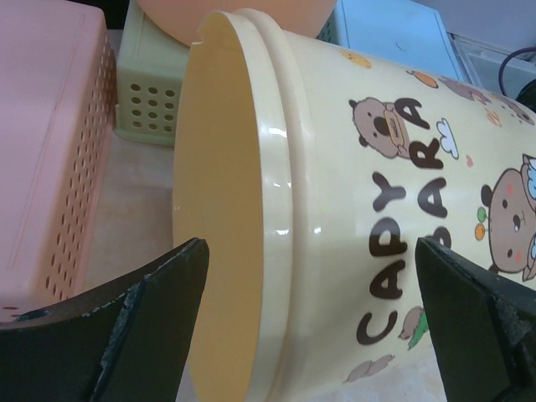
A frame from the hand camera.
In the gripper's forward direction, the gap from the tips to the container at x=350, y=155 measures 2.3 centimetres.
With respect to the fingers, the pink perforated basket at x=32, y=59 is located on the left.
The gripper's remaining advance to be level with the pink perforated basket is 18.0 centimetres.
